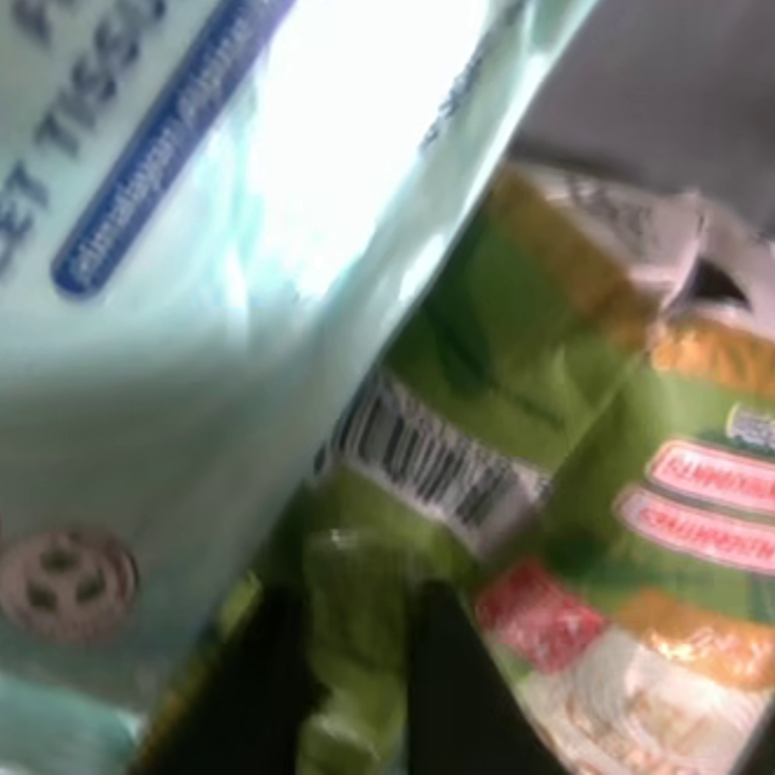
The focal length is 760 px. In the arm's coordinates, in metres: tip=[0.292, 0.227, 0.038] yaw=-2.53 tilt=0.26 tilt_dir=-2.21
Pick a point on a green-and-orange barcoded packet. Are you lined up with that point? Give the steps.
Green-and-orange barcoded packet: at (647, 516)
Going straight down, the gripper lands at: (335, 624)
Gap right in the image: about 0.027 m
Gap up in the image: about 0.024 m
Image right, in the arm's axes = (cos(yaw), sin(yaw)) = (cos(-2.53), sin(-2.53)) = (-0.819, -0.574)
Image up, in the arm's axes = (-sin(yaw), cos(yaw)) = (0.574, -0.819)
Move = gap right * image right + gap up * image up = 0.027 * (-0.819, -0.574) + 0.024 * (0.574, -0.819) = (-0.008, -0.035) m
Target = tip + move = (0.292, 0.227) + (-0.008, -0.035) = (0.284, 0.192) m
Length of the move = sqrt((-0.008)^2 + (-0.035)^2) = 0.036 m
Lined up (within 0.02 m)? 0.036 >= 0.02, so no
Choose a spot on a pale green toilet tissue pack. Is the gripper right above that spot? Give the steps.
Pale green toilet tissue pack: at (12, 284)
Going straight down, the gripper lands at: (335, 624)
Gap right in the image: about -0.032 m
Gap up in the image: about 0.045 m
Image right, in the arm's axes = (cos(yaw), sin(yaw)) = (cos(-2.53), sin(-2.53)) = (-0.819, -0.574)
Image up, in the arm's axes = (-sin(yaw), cos(yaw)) = (0.574, -0.819)
Move = gap right * image right + gap up * image up = -0.032 * (-0.819, -0.574) + 0.045 * (0.574, -0.819) = (0.052, -0.018) m
Target = tip + move = (0.292, 0.227) + (0.052, -0.018) = (0.344, 0.209) m
Length of the move = sqrt(0.052^2 + (-0.018)^2) = 0.055 m
Lined up (within 0.02 m)? 0.055 >= 0.02, so no
